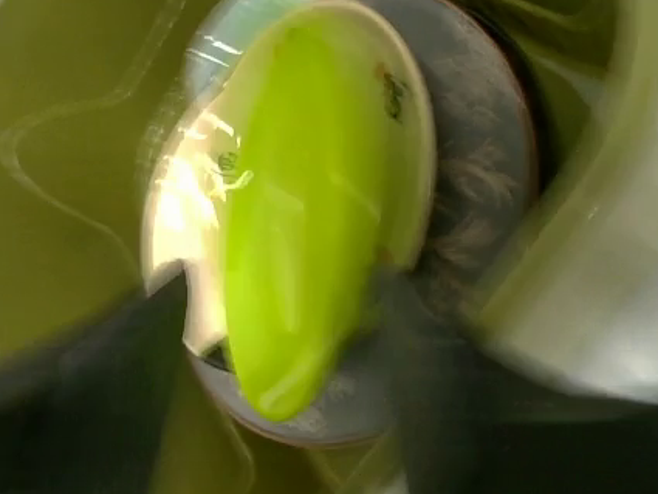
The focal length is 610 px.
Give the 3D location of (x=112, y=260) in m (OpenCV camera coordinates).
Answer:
(-0.145, 0.009, 0.402)

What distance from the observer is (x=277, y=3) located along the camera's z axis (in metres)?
0.34

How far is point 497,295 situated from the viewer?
0.445 feet

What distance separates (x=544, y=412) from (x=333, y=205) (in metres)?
0.14

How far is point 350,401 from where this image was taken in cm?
24.9

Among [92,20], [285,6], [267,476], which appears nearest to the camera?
[267,476]

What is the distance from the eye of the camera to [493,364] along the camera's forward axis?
0.290ft

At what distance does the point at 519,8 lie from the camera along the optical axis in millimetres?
258

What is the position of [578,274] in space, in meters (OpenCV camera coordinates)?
(0.116, 0.013, 0.287)

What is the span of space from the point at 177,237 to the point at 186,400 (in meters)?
0.08

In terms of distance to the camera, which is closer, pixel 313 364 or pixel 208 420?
pixel 313 364

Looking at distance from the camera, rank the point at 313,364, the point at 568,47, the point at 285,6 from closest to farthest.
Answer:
the point at 313,364 → the point at 568,47 → the point at 285,6

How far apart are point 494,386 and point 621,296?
0.22 meters

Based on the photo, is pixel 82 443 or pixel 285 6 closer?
pixel 82 443

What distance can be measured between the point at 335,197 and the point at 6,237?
0.24 m

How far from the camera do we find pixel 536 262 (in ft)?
0.43

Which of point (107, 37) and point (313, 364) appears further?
point (107, 37)

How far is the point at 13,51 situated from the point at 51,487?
38.6cm

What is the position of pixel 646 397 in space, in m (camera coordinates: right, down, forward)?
(0.134, 0.063, 0.262)

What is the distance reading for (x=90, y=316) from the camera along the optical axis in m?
0.10

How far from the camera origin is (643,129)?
123 mm

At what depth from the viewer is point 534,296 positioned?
135mm

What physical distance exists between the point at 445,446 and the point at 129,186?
40.3 cm
